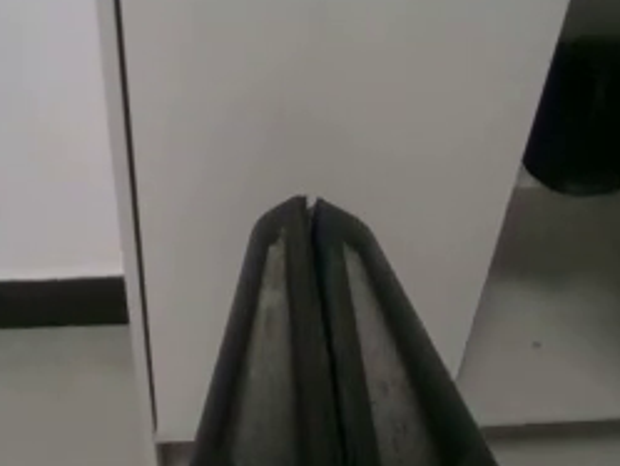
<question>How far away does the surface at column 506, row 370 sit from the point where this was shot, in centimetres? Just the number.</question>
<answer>83.7</answer>
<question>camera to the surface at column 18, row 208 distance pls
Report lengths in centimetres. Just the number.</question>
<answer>89.6</answer>
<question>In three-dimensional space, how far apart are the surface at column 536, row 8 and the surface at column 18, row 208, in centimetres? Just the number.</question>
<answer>61.9</answer>
